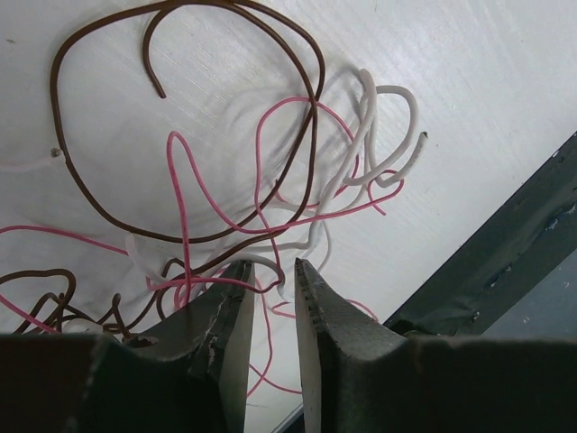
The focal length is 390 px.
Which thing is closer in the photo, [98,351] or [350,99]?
[98,351]

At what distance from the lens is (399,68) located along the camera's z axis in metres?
0.15

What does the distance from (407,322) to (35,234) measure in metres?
0.23

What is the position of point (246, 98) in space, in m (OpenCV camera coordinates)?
(-0.015, -0.041, 0.136)

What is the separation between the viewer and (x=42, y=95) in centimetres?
11.0

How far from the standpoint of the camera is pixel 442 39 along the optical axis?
15.4cm

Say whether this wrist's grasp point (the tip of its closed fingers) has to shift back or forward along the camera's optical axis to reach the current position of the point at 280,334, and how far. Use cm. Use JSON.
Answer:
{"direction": "forward", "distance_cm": 7.5}

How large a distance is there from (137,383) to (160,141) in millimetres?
108

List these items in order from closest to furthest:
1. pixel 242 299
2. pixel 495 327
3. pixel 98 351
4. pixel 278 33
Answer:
pixel 98 351, pixel 242 299, pixel 278 33, pixel 495 327

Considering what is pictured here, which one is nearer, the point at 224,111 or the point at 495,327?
the point at 224,111

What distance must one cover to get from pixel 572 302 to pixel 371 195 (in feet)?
1.10

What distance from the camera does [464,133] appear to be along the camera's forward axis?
0.19 meters

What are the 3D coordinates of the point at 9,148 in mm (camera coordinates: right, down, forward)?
(-84, -20, 114)

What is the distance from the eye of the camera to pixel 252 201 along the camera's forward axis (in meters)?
0.16

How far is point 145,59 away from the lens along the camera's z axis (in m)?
0.11

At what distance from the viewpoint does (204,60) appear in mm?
123

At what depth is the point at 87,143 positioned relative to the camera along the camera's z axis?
0.12 meters

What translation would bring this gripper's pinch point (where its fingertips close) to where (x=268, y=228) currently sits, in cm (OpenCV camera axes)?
(-0.3, -1.5, 2.0)

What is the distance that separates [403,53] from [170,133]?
3.63 inches

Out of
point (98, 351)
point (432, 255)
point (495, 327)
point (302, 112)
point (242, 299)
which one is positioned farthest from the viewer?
point (495, 327)

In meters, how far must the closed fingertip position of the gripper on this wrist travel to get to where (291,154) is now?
0.04

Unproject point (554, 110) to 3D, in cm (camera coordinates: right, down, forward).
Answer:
(13.8, -5.5, 20.6)

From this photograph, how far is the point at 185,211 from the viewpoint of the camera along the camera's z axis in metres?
0.15

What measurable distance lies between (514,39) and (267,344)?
0.631 ft

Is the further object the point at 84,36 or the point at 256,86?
the point at 256,86

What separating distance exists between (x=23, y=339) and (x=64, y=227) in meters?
0.12

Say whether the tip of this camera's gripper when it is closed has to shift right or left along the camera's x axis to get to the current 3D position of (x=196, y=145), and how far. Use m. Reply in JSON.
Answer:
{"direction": "left", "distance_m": 0.027}
